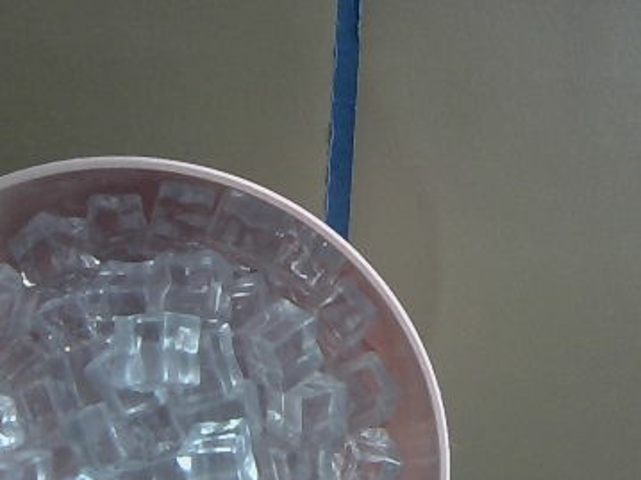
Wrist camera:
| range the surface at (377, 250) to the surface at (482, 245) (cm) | 4.6 |
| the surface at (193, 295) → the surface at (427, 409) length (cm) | 9.4 |
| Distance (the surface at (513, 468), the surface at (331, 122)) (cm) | 17.4 |
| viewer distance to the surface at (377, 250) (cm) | 35.6 |
